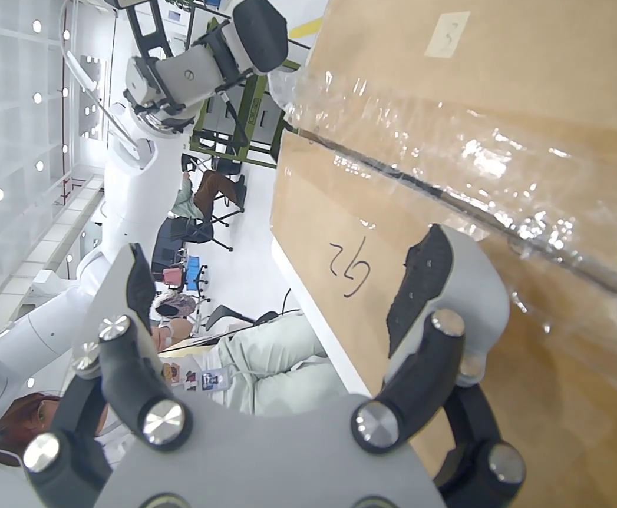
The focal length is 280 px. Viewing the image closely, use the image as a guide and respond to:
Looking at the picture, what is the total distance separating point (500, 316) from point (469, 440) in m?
0.03

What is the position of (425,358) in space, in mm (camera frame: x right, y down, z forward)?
(28, 26, 73)

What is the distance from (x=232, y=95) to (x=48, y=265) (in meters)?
5.75

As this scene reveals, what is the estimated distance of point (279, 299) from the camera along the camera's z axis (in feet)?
6.85

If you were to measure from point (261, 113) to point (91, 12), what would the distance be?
6.38m

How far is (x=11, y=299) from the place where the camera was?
4.31m

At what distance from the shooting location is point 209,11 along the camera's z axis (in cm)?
137.1

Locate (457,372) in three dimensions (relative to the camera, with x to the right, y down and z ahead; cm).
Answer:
(3.7, 3.0, 7.4)

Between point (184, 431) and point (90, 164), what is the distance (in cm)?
739.7

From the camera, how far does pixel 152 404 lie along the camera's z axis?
0.199 ft

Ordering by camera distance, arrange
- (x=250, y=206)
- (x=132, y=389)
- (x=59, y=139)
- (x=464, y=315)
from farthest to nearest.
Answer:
(x=59, y=139)
(x=250, y=206)
(x=464, y=315)
(x=132, y=389)

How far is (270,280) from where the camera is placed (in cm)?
225.4

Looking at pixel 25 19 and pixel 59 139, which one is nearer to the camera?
pixel 25 19

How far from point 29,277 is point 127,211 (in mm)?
6602

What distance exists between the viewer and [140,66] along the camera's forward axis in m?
0.21

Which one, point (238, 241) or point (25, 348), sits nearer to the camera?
point (25, 348)

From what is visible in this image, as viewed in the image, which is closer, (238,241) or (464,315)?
(464,315)

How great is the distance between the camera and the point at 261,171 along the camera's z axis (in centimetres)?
256.1

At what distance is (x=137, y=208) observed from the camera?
0.35 m

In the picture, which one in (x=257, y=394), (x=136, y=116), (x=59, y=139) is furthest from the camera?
(x=59, y=139)

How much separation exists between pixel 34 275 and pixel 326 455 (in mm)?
6955

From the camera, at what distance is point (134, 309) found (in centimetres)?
8.4

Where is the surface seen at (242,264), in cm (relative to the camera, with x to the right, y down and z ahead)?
(-71.1, 11.0, 287.3)
